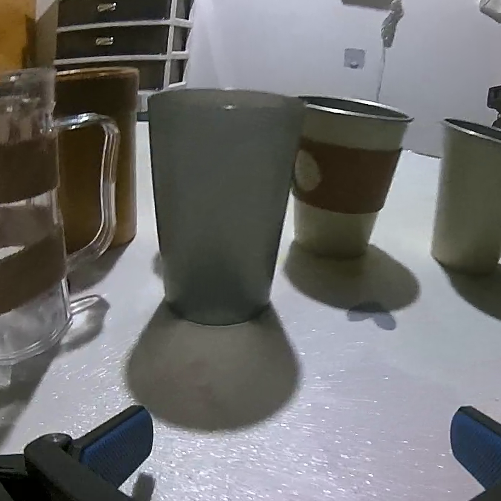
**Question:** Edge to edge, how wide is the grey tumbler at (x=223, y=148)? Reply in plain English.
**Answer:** Somewhere near 6.1 cm.

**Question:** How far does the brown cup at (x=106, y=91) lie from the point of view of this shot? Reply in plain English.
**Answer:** The depth is 22.7 cm.

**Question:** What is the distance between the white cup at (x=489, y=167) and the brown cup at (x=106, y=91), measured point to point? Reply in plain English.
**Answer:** They're about 24.2 cm apart.

